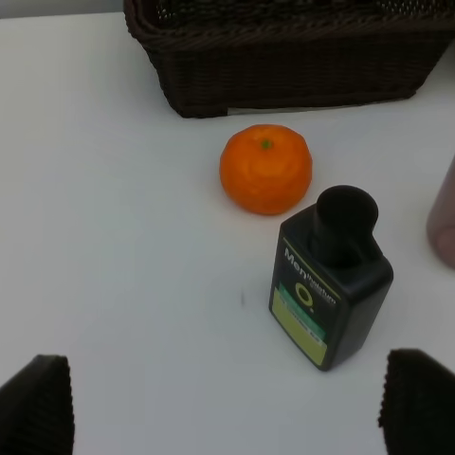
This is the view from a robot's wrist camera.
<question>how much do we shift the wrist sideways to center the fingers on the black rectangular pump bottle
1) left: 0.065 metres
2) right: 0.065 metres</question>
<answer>2</answer>
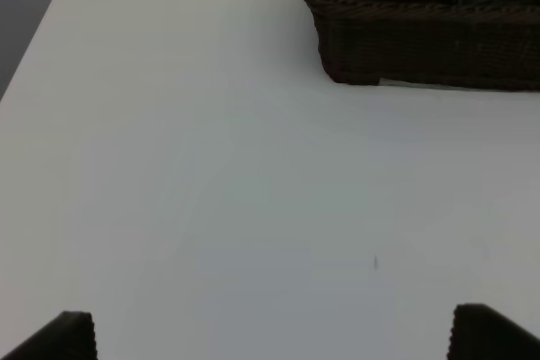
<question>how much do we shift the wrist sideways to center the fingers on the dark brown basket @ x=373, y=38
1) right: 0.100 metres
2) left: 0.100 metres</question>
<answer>1</answer>
